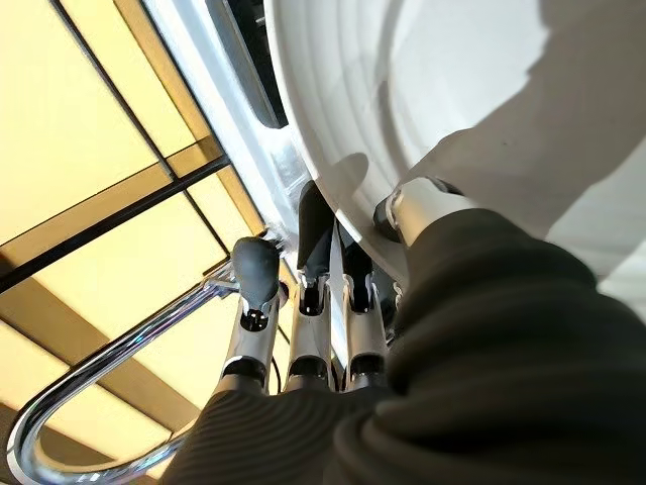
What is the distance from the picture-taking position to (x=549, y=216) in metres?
0.127

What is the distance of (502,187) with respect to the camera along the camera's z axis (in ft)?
0.435

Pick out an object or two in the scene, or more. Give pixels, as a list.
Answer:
- plate (454, 112)
